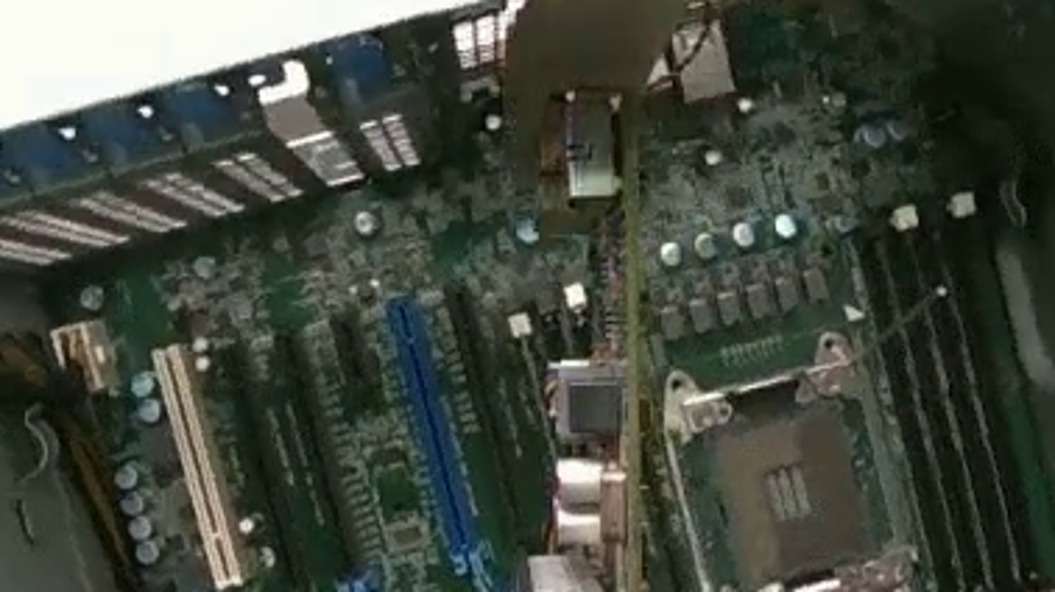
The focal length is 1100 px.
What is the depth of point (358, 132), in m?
0.305
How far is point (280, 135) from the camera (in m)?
0.290
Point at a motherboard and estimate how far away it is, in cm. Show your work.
Pixel: (327, 403)
Edges: (126, 533), (1023, 395)
Apparent span = √((1023 − 126)² + (533 − 395)²) = 908 px
Actual span ≈ 31.9 cm
Depth = focal length × actual span ÷ apparent span = 1100 × 31.9 ÷ 908 = 38.6 cm
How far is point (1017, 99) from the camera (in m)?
0.344
